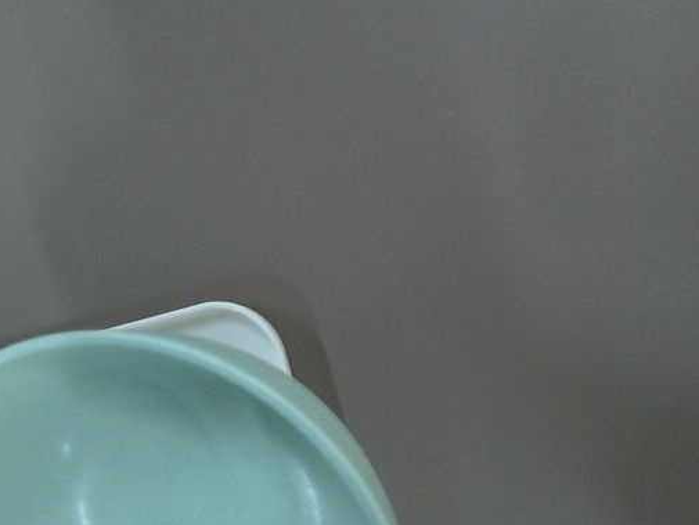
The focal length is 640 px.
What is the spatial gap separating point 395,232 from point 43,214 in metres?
0.20

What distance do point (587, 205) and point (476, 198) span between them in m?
0.05

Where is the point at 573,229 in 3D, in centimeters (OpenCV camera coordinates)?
(10.0, -1.5, 28.4)

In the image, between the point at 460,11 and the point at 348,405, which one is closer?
the point at 460,11

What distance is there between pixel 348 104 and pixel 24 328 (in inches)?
8.73

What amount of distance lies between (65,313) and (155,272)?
0.06 m

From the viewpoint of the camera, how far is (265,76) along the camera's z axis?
314 millimetres

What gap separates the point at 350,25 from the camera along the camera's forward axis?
0.30 meters

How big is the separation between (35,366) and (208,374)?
0.05 m

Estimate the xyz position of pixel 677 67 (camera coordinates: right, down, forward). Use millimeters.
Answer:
(138, -82, 269)

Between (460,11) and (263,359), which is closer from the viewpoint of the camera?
(460,11)

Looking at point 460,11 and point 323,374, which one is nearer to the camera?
point 460,11

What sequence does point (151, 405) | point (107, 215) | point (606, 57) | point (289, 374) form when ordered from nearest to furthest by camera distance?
point (151, 405) → point (606, 57) → point (289, 374) → point (107, 215)

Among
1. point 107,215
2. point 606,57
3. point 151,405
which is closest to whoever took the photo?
point 151,405

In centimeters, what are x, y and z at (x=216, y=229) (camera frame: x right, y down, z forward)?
(-6.8, -1.7, 32.7)

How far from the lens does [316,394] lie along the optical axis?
1.052 feet

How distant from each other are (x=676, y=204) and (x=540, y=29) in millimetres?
96

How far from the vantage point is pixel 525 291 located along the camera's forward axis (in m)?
0.29

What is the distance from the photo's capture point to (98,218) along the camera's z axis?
0.34 m

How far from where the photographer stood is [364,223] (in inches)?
12.11

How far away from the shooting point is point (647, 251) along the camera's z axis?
278mm

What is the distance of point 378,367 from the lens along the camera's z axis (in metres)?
0.31

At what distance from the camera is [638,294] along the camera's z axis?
11.02 inches
